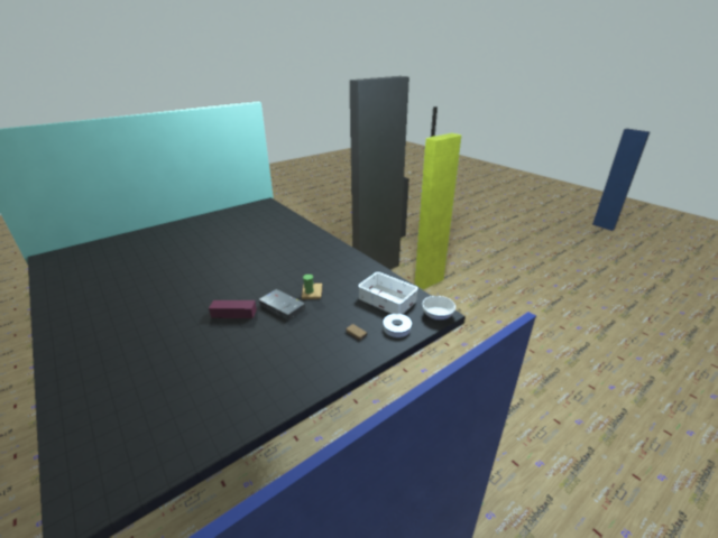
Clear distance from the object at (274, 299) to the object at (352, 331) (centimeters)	15.2 cm
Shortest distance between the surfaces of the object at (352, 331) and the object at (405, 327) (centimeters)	4.8 cm
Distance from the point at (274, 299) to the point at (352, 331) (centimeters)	25.5 cm
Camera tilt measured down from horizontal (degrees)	31°
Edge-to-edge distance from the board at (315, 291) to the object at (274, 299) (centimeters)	2.8 cm
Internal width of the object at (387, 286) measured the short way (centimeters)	9.0 cm
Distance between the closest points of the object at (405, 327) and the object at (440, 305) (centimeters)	5.2 cm
